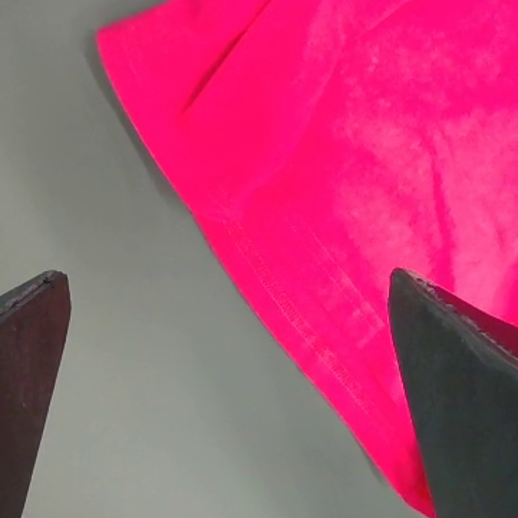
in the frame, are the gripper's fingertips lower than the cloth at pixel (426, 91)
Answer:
Yes.
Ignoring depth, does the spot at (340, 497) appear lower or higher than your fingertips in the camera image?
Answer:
In the camera image, the spot at (340, 497) appears lower than the fingertips.
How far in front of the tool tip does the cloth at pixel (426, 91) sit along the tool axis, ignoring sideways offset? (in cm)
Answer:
The cloth at pixel (426, 91): 15.3 cm.
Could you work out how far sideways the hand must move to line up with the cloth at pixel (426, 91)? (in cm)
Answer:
Probably 10.2 cm to the right.
